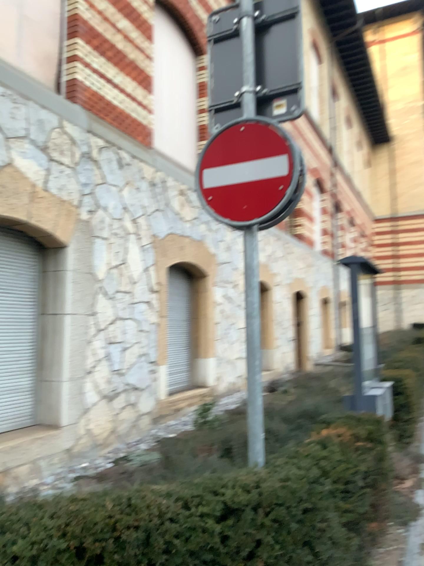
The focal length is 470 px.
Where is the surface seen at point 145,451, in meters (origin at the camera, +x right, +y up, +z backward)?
(-0.60, -1.59, -4.28)

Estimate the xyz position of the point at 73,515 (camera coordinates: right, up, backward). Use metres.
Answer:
(-0.48, -0.82, -1.62)

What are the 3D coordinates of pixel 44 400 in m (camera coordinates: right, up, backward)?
(-1.67, -1.24, -4.68)

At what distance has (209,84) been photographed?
109 inches

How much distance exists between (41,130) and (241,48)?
2756mm

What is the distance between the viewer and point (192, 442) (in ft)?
14.3

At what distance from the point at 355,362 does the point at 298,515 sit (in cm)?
221

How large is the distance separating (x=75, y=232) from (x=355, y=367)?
3.02m

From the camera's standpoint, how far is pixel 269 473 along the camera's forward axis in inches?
83.5

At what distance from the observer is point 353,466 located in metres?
2.61

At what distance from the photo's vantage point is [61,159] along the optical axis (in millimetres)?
4766

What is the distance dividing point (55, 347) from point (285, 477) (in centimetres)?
322

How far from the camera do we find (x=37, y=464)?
13.8 feet

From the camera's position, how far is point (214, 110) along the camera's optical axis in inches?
106

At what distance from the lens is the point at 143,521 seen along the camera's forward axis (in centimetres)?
162

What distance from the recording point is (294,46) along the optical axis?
2477 millimetres

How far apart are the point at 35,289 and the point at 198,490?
3.49m

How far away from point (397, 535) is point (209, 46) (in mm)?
3437
